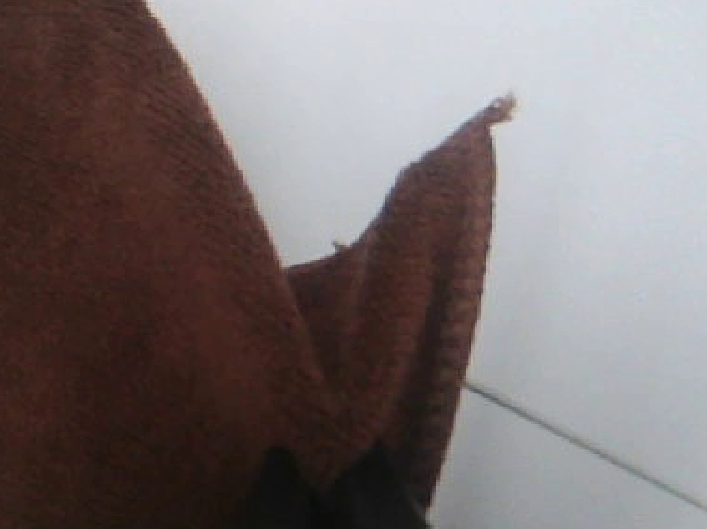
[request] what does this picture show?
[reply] a brown, towel-like cloth with a pointed corner sticking up, seen against a plain pale surface.
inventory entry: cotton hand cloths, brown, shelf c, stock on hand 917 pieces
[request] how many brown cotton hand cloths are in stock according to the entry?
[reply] 917 pieces
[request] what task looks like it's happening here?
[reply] handling or picking up a cloth
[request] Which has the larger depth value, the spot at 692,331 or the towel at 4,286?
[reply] spot at 692,331
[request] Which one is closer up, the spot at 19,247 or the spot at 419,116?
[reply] spot at 19,247
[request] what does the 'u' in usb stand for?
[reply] universal
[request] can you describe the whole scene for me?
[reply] a reddish-brown piece of fabric fills the left side and middle of the view, with one corner folded up into a point. behind it is a smooth, whitish surface with a thin dark line running across the lower right. two dark tips, probably the gripper's, poke in at the bottom edge.
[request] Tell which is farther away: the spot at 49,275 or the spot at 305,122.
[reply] spot at 305,122
